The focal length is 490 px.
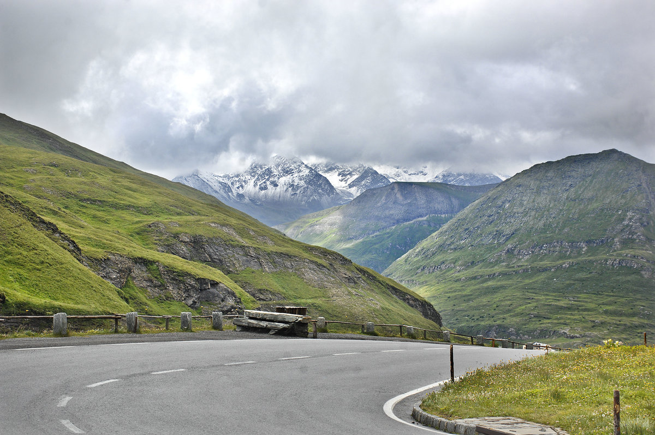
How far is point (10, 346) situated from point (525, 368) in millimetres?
21664

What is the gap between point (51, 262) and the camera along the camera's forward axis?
47.5 metres

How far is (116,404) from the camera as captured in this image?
37.8 ft

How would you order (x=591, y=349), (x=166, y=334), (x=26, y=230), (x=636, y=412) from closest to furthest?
(x=636, y=412) < (x=591, y=349) < (x=166, y=334) < (x=26, y=230)

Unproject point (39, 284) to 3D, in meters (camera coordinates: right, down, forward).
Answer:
(-25.16, 5.87, 42.72)

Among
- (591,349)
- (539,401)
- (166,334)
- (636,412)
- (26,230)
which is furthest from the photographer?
(26,230)

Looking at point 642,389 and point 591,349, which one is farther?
point 591,349

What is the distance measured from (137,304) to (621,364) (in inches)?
2364

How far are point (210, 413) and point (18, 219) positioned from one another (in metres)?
48.9

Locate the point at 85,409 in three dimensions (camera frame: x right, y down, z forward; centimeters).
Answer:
(-541, 428, 1093)

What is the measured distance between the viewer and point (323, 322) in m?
41.1

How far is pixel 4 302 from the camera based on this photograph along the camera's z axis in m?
35.6

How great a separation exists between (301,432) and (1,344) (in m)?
18.3

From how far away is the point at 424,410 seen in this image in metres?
13.2

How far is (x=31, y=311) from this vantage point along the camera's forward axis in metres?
37.3

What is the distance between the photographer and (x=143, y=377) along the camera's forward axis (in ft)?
49.6

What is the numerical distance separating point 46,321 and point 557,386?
122ft

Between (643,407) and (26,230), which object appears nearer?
(643,407)

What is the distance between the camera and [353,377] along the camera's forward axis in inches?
729

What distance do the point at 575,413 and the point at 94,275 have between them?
173ft

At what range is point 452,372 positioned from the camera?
1695 centimetres

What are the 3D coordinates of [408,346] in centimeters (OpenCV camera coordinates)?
(585, 936, 3553)
